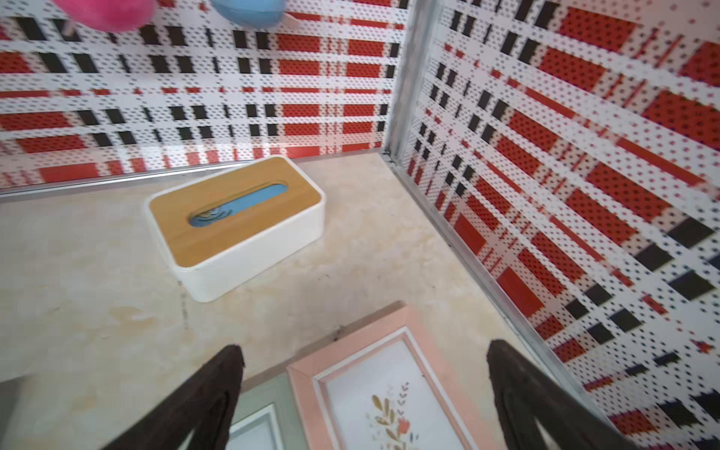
Is the white tissue box @ <237, 225> further back in the scene than the spot at <412, 181>? -> No.
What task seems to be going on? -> The gripper seems to be near some items on a table, but the exact task isn't clear.
Would the spot at <77, 248> be farther from the viewpoint than the spot at <282, 344>? -> Yes.
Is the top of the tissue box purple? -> No, it's tan or light brown.
Camera-wise, the spot at <192, 392> or the spot at <546, 266>, which is closer? -> The spot at <192, 392>.
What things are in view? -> A tissue box, pink and green framed items, pink and blue rounded objects, patterned perforated panels, dark gripper fingers.
Is the spot at <527, 220> nearer to the point the photo was taken from than the spot at <151, 147>? -> Yes.
